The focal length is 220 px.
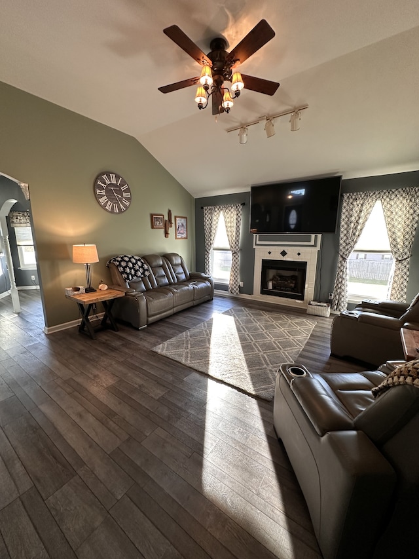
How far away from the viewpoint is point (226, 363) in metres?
2.55

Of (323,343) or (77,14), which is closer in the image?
(77,14)

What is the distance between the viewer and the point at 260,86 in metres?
1.99

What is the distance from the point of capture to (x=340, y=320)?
262cm

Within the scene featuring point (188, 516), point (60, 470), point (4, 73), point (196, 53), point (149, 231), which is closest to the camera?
point (188, 516)

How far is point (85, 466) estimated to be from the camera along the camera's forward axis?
1412 mm

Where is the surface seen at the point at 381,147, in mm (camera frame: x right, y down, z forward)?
(2519, -1928, 3189)

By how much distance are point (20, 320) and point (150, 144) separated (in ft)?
13.1

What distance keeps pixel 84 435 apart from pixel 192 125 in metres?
4.11

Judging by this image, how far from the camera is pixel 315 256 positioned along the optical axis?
432 centimetres

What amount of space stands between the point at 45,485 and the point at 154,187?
15.3 feet

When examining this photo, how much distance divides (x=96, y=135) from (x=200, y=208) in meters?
2.74

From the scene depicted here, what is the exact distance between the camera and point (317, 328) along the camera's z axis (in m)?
3.57

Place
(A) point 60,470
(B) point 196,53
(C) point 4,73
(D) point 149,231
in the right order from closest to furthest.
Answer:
1. (A) point 60,470
2. (B) point 196,53
3. (C) point 4,73
4. (D) point 149,231

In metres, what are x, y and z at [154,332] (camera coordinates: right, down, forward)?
(-0.86, 0.82, 3.37)

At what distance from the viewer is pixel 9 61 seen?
91.3 inches

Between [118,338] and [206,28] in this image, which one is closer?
[206,28]

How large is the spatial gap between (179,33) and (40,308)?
16.0ft

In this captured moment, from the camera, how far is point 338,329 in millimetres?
2631

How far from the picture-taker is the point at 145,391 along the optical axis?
6.86ft

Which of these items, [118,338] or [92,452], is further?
[118,338]

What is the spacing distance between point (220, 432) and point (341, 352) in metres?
1.85

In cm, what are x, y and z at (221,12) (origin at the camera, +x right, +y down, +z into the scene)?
(10, -220, 179)
